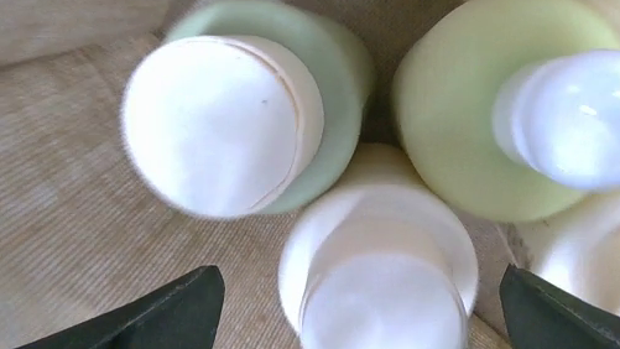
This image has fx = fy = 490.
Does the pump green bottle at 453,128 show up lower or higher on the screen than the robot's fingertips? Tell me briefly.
The pump green bottle at 453,128 is higher in the image.
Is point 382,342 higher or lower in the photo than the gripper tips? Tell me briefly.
In the photo, point 382,342 appears lower than the gripper tips.
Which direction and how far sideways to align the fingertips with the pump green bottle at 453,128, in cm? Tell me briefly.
For the pump green bottle at 453,128: 2.9 centimetres right.
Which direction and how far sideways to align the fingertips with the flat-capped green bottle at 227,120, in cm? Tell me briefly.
For the flat-capped green bottle at 227,120: 3.2 centimetres left.
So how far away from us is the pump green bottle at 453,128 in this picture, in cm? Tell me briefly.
15.0 centimetres, roughly.
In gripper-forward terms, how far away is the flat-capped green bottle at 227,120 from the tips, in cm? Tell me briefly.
1.3 centimetres from the fingertips.
